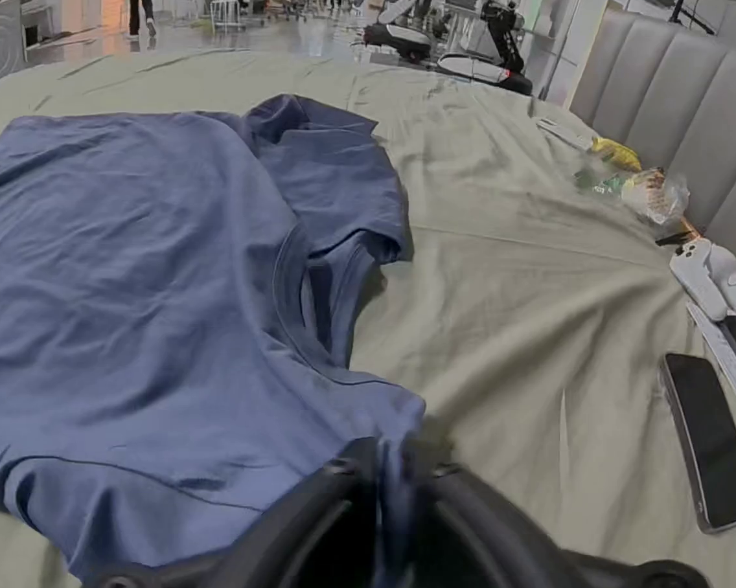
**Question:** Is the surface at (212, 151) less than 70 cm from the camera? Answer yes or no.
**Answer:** yes

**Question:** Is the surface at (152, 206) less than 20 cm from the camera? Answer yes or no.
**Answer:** no

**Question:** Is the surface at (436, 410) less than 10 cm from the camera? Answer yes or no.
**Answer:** no

